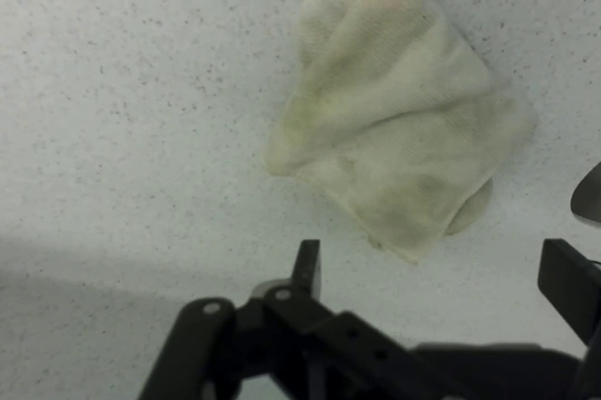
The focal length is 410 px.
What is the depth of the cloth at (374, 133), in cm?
25.6
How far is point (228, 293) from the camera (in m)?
0.369
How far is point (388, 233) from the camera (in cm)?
29.6
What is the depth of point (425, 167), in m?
0.270
